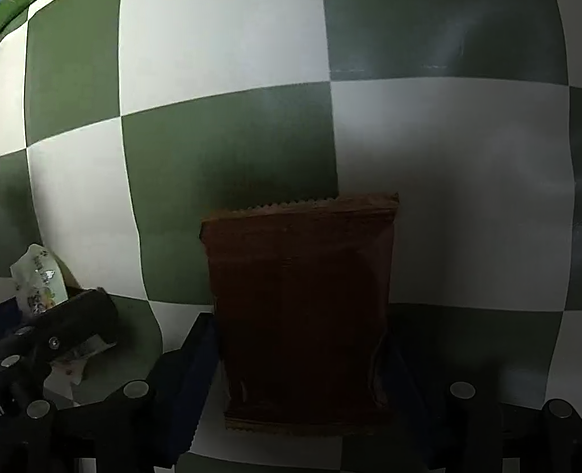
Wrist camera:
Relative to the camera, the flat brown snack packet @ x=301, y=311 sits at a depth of 11 cm.
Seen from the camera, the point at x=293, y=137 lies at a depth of 10 cm.
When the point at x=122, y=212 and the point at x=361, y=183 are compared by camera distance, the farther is the point at x=122, y=212.
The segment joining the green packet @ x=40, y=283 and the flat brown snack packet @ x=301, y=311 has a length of 14 cm.
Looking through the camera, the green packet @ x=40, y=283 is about 14 cm away.
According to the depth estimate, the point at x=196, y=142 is 11 cm from the camera.
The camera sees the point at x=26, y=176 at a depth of 14 cm.
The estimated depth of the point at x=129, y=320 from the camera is 14 cm.
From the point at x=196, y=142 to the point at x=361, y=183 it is 6 cm.
